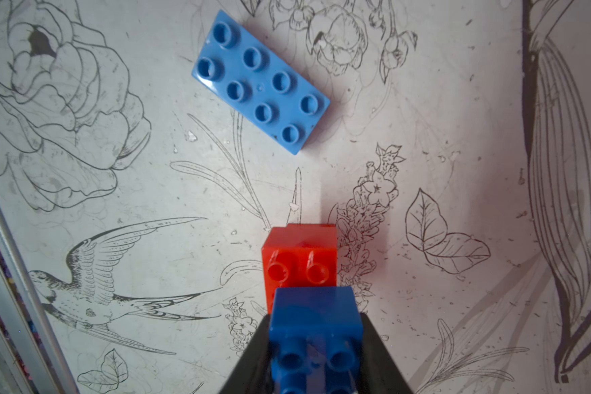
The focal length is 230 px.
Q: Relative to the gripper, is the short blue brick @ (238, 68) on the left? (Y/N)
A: Y
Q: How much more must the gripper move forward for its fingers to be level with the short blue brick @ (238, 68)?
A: 0.062 m
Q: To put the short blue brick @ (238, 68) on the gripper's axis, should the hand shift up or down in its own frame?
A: up
